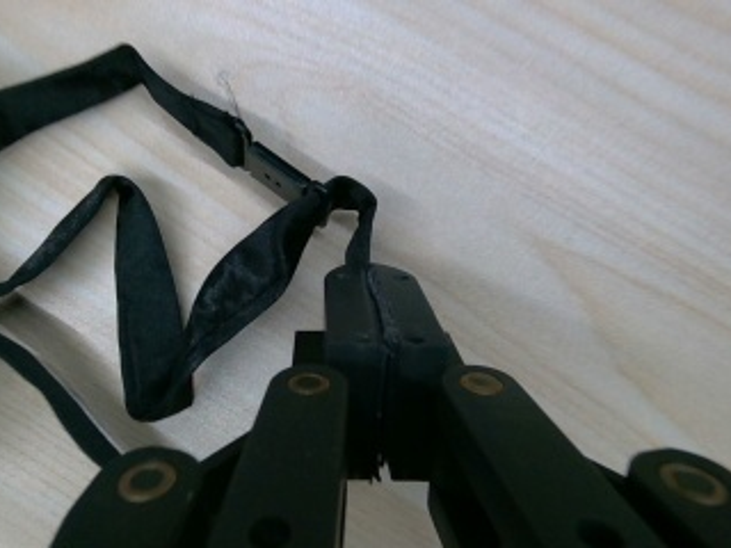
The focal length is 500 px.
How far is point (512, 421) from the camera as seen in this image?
0.219 ft

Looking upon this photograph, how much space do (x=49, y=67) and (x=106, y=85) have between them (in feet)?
0.055

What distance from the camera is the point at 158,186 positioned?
122mm

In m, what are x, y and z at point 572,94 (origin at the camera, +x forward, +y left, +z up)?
(0.130, -0.052, 0.045)

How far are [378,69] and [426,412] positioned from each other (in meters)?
0.087

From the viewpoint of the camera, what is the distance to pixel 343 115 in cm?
12.6

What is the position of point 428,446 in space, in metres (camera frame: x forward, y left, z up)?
(0.083, -0.010, -0.029)

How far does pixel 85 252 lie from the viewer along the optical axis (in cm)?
12.0

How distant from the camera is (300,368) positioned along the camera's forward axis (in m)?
0.078

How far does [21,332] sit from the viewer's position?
119 mm

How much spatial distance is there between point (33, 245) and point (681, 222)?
165 millimetres

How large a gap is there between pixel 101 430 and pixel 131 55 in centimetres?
9.5

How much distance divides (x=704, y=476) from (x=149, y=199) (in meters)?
0.120

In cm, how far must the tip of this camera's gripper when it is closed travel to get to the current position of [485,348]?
3.7

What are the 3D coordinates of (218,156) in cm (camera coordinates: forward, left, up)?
(12.3, 3.8, 3.0)

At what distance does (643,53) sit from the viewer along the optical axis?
0.132 metres

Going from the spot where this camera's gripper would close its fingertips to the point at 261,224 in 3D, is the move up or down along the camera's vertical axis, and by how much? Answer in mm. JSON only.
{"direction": "up", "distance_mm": 20}

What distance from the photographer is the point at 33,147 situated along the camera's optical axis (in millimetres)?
119

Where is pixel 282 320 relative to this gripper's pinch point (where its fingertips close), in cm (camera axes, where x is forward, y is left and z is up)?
(1.1, 2.0, -0.3)

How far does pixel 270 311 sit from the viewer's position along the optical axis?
0.124 meters

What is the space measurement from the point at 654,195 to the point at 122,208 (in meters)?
0.134

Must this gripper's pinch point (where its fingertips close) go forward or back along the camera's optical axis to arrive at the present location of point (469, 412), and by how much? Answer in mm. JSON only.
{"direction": "back", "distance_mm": 44}
